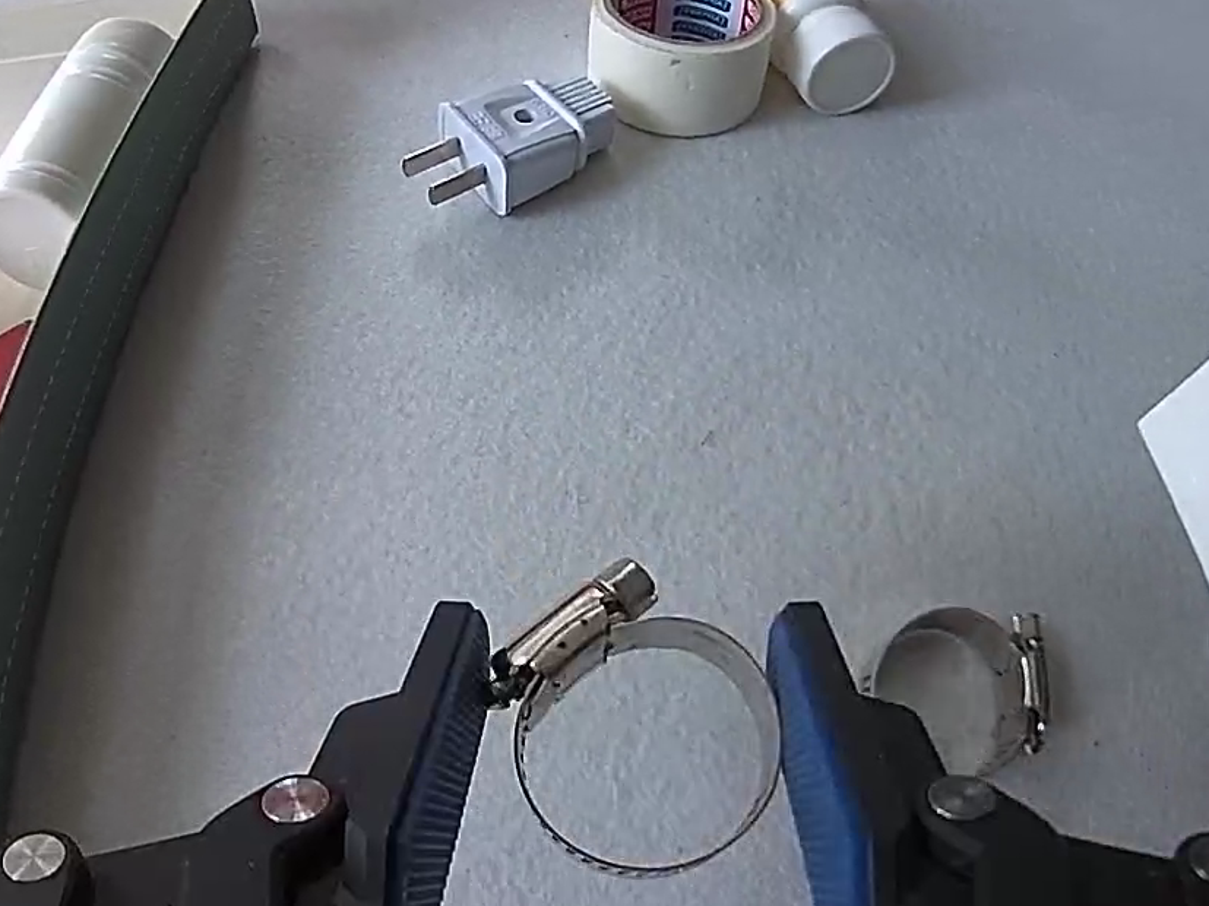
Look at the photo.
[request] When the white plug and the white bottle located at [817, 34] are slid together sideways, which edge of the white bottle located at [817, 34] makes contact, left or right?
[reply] left
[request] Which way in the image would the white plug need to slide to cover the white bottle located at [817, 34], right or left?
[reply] right
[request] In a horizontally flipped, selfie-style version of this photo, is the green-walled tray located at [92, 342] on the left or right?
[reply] right
